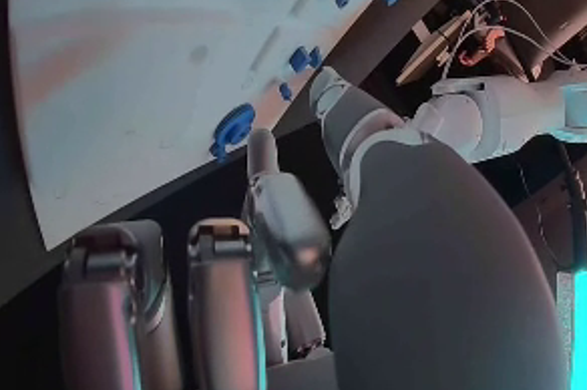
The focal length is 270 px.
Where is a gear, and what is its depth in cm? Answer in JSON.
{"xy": [230, 137], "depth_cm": 32.6}
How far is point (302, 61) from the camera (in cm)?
29.4
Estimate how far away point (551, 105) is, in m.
0.382
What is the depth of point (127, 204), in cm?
26.2
